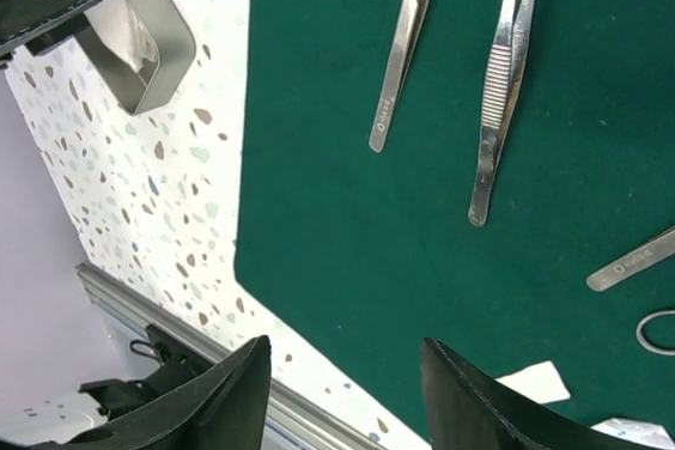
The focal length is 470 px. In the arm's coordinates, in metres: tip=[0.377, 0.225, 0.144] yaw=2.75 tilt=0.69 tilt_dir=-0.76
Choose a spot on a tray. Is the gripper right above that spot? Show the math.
Tray: pixel (150, 47)
Spot straight below the gripper: (509, 198)
Error right in the image: about -0.249 m
Error up in the image: about 0.044 m
Image right, in the arm's axes = (cos(yaw), sin(yaw)) = (cos(2.75), sin(2.75)) = (-0.924, 0.382)
Image up, in the arm's axes = (-sin(yaw), cos(yaw)) = (-0.382, -0.924)
Move = error right * image right + error up * image up = -0.249 * (-0.924, 0.382) + 0.044 * (-0.382, -0.924) = (0.213, -0.136) m
Goal = tip + move = (0.377, 0.225) + (0.213, -0.136) = (0.590, 0.089) m
Distance to move = sqrt(0.213^2 + (-0.136)^2) = 0.253 m
Lined up (within 0.02 m)? 0.253 >= 0.02, so no
